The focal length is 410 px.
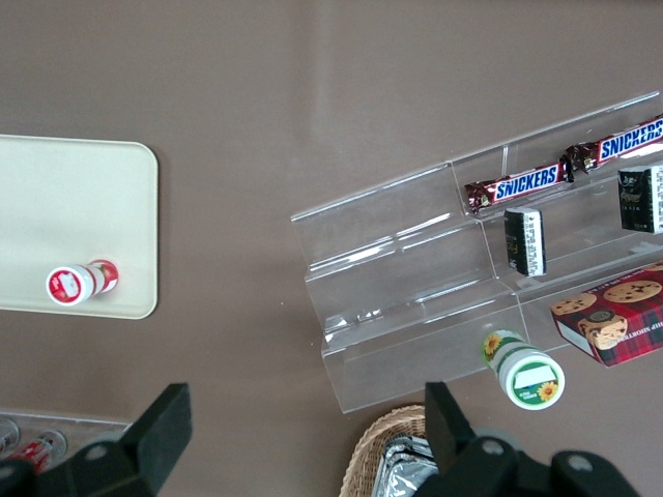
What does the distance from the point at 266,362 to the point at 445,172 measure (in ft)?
1.26

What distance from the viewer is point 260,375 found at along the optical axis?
0.63 meters

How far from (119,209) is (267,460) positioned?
44.4 cm

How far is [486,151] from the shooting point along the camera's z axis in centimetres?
56.6

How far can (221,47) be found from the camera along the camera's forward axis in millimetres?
561

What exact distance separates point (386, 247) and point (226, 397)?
33.8 centimetres

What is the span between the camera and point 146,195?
0.59 metres

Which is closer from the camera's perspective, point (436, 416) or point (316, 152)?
point (436, 416)

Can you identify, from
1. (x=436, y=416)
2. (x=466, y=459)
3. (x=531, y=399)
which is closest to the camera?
(x=466, y=459)

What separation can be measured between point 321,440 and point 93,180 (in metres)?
0.52

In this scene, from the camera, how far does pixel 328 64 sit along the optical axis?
557 mm

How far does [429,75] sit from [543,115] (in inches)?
6.44

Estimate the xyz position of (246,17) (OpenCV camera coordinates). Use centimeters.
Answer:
(-12.3, -30.6, 55.3)

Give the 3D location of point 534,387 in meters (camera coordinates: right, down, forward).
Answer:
(0.161, 0.117, 0.340)

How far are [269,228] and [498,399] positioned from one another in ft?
1.39

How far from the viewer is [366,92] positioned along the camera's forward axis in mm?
561

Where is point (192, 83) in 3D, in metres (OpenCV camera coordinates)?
(-0.201, -0.224, 0.570)

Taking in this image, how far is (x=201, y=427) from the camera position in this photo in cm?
64.5

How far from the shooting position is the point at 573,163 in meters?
0.50

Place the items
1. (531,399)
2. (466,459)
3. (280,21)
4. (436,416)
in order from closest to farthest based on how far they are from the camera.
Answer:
1. (466,459)
2. (436,416)
3. (531,399)
4. (280,21)

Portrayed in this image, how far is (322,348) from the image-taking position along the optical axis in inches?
24.29

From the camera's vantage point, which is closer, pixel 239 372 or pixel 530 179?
pixel 530 179

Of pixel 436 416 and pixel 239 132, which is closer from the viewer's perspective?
pixel 436 416
